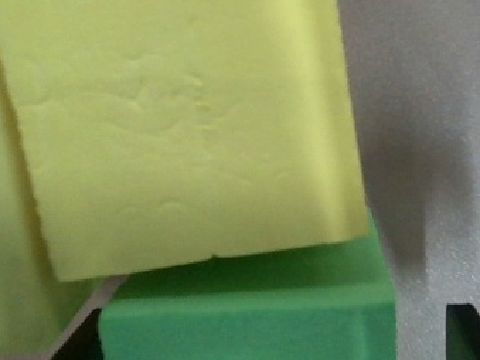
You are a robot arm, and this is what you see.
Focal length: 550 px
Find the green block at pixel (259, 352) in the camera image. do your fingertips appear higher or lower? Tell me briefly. The fingertips are higher in the camera image.
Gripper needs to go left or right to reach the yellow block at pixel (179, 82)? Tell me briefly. Left!
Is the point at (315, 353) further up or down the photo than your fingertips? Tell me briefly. In the photo, the point at (315, 353) appears further down.
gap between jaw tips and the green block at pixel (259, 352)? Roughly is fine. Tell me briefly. approx 6 cm
